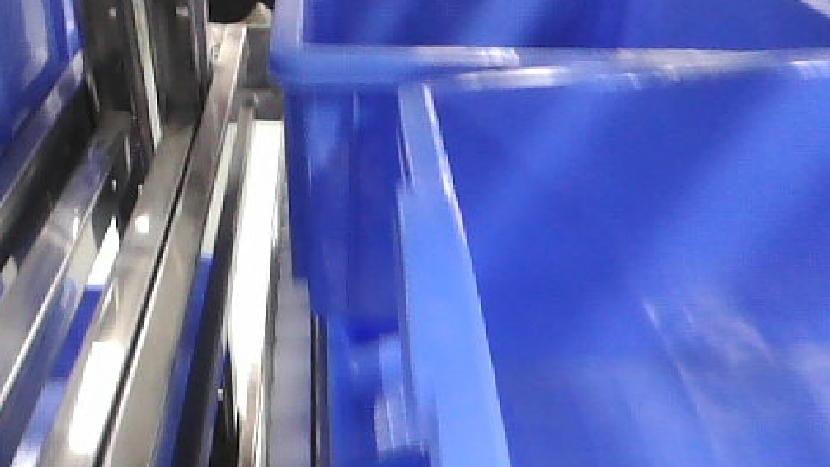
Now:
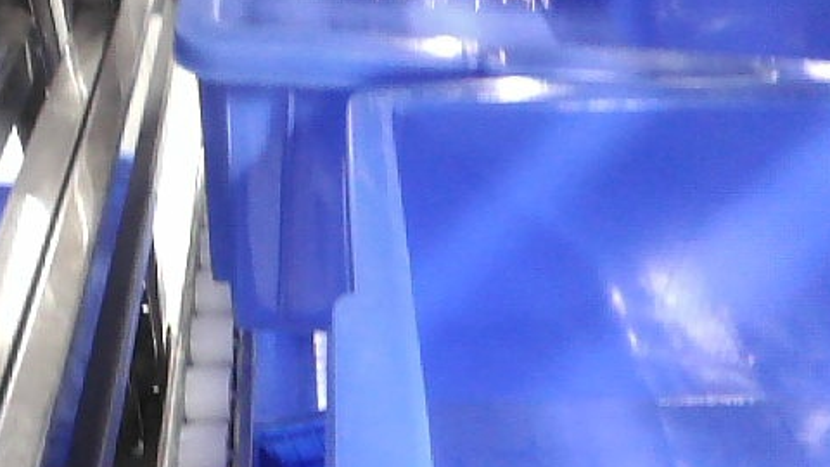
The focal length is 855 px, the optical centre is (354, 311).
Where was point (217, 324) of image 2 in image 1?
[297, 319]
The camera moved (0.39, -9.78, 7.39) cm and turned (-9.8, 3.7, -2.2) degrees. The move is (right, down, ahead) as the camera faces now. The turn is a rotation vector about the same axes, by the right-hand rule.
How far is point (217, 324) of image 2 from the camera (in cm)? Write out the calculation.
Same point in image 1: (297, 319)
Lens distortion: small
With the camera's turn undone = (297, 319) rotated by (9.8, -3.7, 2.2) degrees = (243, 168)
Parallax in y = 168 - 324 = -156 px
Pixels from centre = 168 - 311 = -143 px
Depth = (focal length × move down - pixels from centre × move ahead) / parallax = (855 × (-9.78) - (-143) × 7.39) / (-156) = (-8361.9 - (-1056.77)) / (-156) = -7305.13 / (-156) = 46.8 cm
